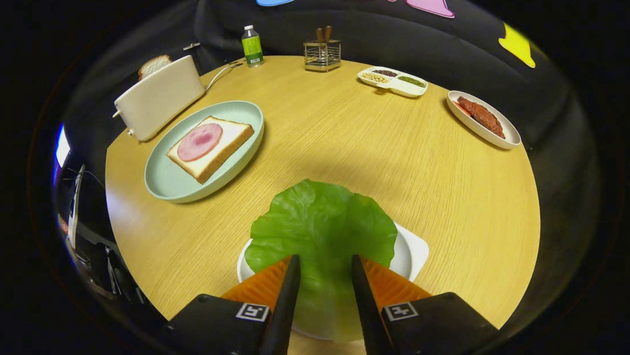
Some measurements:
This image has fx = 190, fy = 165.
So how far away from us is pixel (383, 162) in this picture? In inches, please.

8.8

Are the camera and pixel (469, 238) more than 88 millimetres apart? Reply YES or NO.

YES.

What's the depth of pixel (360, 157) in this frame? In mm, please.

232

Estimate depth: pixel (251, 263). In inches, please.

5.4

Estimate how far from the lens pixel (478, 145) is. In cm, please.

23.4

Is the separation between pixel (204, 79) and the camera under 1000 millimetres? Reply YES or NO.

YES.

